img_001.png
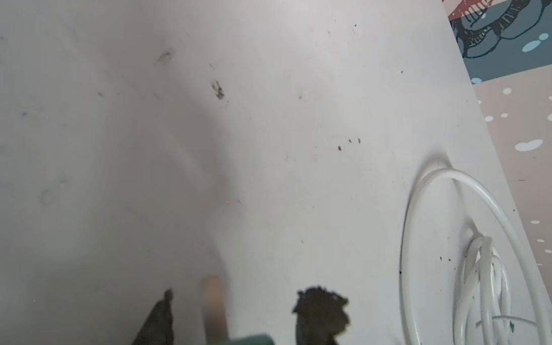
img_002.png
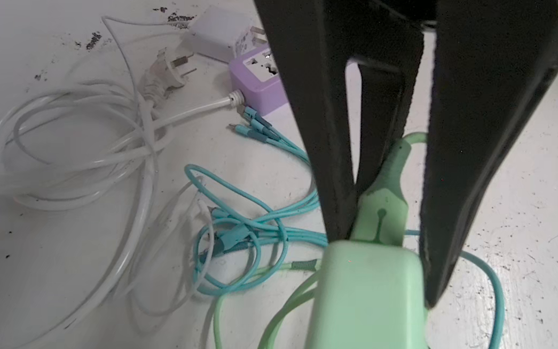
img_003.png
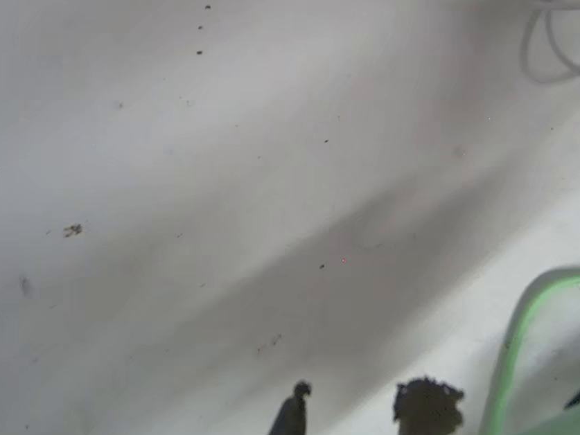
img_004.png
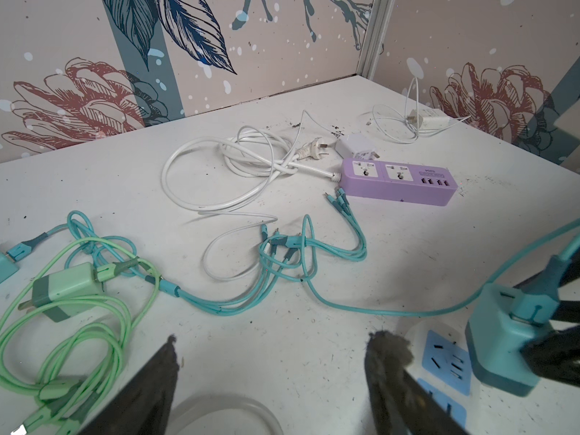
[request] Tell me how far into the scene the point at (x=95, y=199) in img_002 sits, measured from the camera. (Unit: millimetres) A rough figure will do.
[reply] ~327 mm.
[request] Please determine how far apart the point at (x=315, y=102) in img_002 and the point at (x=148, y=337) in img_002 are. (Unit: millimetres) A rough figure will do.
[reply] ~235 mm.
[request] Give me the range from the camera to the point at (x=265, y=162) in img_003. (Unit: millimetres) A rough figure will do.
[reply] ~195 mm.
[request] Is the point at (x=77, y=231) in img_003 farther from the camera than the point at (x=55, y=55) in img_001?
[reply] Yes.
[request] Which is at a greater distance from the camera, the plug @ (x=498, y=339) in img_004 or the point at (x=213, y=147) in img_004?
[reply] The point at (x=213, y=147) in img_004.
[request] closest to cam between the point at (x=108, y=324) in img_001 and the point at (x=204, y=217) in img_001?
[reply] The point at (x=108, y=324) in img_001.
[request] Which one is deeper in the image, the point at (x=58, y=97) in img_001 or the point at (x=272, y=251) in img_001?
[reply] The point at (x=272, y=251) in img_001.
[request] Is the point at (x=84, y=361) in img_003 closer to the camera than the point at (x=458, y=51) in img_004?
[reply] Yes.
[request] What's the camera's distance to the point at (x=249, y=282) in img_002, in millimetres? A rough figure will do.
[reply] ~279 mm.
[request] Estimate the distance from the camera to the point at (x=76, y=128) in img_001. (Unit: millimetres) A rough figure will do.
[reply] ~86 mm.
